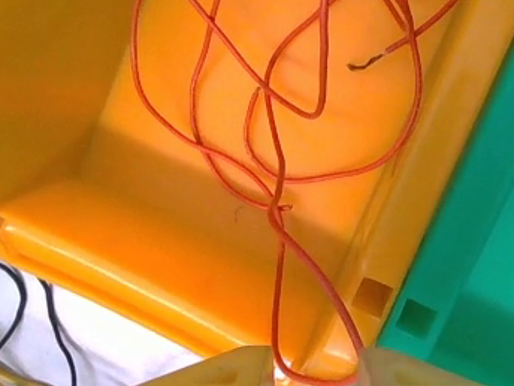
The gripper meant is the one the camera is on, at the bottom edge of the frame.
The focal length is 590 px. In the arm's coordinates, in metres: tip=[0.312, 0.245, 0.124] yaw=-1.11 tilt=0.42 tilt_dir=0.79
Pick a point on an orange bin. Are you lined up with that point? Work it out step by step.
Orange bin: at (17, 118)
Going straight down, the gripper lands at: (335, 318)
Offset right in the image ~ -0.093 m
Offset up in the image ~ 0.042 m
Image right, in the arm's axes = (cos(yaw), sin(yaw)) = (cos(-1.11), sin(-1.11)) = (0.445, -0.896)
Image up, in the arm's axes = (-sin(yaw), cos(yaw)) = (0.896, 0.445)
Move = offset right * image right + offset up * image up = -0.093 * (0.445, -0.896) + 0.042 * (0.896, 0.445) = (-0.004, 0.102) m
Target = tip + move = (0.312, 0.245) + (-0.004, 0.102) = (0.308, 0.347) m
Distance to move = sqrt((-0.004)**2 + 0.102**2) = 0.102 m
Lined up (within 0.02 m)? 0.102 >= 0.02, so no
